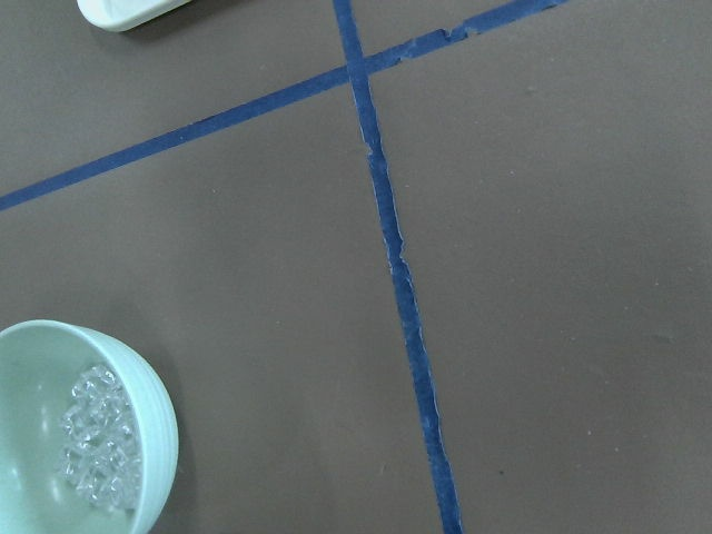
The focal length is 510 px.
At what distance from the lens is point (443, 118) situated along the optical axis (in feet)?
0.850

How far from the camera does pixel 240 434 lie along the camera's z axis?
0.284 m

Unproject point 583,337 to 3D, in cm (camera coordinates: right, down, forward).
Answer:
(10.2, 3.3, 23.1)

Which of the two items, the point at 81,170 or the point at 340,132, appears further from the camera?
the point at 81,170

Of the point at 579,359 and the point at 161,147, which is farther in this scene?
the point at 161,147

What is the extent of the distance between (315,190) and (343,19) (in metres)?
0.095

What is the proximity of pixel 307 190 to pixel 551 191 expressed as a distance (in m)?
0.125

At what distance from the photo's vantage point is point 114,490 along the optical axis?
0.965ft

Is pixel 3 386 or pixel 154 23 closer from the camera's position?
pixel 3 386

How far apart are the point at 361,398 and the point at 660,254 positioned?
0.506ft

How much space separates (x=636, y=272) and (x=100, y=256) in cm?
30.2

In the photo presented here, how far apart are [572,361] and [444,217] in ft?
0.292

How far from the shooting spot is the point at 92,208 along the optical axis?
33.0 centimetres

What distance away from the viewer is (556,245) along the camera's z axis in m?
0.238

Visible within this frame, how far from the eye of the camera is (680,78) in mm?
225

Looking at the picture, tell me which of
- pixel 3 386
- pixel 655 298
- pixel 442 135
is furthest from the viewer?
pixel 3 386

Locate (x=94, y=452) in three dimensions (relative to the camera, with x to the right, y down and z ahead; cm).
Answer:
(-15.4, 10.9, 30.0)

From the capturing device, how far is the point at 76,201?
0.336 metres

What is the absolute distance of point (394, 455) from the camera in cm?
25.5

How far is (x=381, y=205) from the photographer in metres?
0.267

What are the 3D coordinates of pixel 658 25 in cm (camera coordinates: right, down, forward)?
(13.5, -10.8, 23.0)

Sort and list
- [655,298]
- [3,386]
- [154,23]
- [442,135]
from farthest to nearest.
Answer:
[154,23] > [3,386] > [442,135] > [655,298]

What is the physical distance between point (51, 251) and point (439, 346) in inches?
10.33
